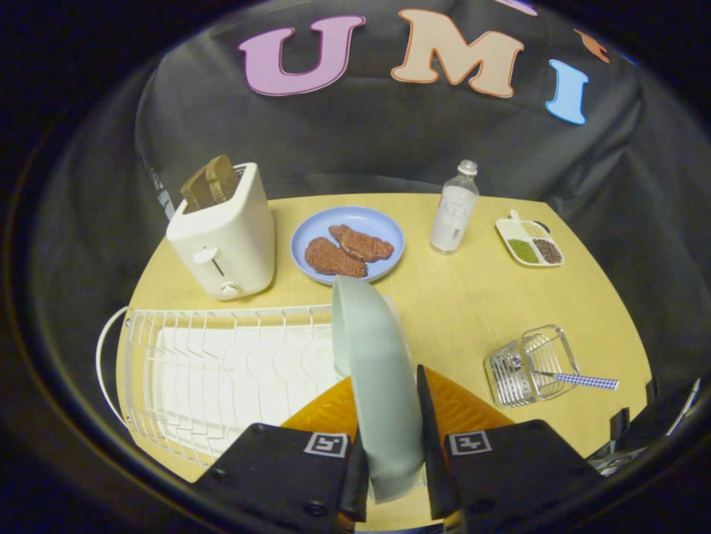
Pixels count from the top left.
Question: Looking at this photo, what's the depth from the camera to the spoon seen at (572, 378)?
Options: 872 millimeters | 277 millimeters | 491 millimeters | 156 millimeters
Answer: 156 millimeters

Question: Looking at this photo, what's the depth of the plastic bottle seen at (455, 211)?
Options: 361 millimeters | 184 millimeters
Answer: 361 millimeters

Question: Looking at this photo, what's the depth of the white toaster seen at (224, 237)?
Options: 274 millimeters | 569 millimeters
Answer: 274 millimeters

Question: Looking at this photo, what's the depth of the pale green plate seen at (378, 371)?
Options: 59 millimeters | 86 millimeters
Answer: 86 millimeters

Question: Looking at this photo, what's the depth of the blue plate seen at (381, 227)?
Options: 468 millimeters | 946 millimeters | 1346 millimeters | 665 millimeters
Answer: 468 millimeters

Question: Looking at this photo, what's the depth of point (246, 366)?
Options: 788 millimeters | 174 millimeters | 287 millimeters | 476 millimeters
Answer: 287 millimeters

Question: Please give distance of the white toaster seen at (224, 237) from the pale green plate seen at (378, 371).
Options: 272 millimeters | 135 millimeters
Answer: 272 millimeters

